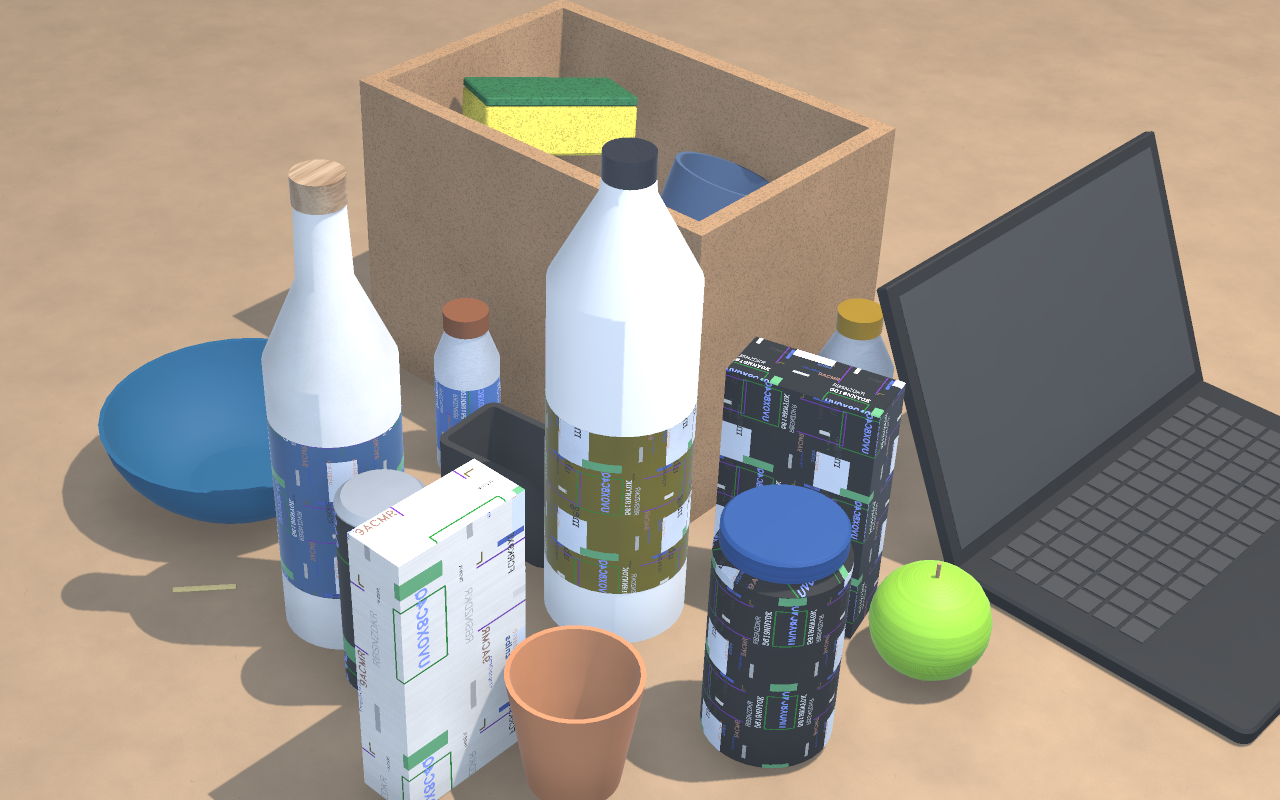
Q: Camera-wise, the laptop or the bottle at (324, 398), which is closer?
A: the bottle
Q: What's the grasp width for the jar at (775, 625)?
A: 0.074 metres
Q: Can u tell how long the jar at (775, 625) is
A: 0.161 metres
